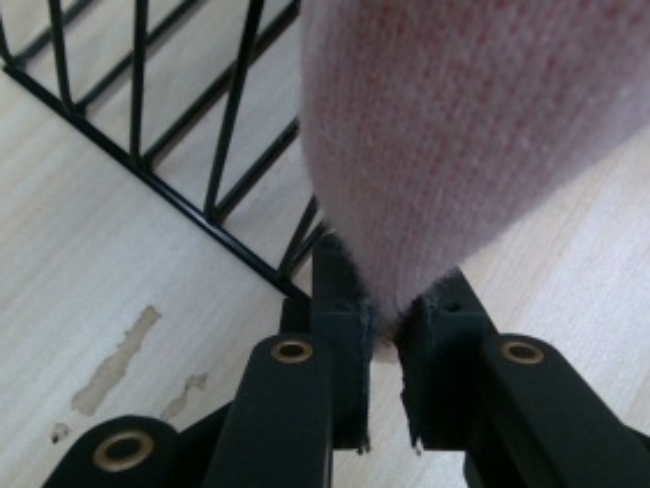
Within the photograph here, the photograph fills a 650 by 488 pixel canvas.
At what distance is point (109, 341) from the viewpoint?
0.540 feet

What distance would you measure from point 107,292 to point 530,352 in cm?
14.0

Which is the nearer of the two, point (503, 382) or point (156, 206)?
point (503, 382)

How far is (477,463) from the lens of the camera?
74 mm

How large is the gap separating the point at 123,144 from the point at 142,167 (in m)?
0.013

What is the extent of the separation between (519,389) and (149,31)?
0.610 feet

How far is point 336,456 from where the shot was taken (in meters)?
0.159

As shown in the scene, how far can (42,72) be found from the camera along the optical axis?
0.610ft

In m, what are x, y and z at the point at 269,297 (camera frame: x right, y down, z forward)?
(-0.019, 0.018, 0.170)

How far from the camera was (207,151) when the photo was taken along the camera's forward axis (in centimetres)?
18.1

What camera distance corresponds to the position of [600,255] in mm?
177

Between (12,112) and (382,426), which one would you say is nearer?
(382,426)

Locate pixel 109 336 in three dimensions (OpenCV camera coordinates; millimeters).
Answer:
(-70, 30, 165)

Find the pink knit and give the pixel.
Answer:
(486,112)

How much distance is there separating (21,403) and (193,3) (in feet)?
0.507

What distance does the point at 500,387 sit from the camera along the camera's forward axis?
66 mm

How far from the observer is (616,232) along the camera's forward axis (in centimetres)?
17.9

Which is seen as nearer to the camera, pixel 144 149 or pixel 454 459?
pixel 454 459
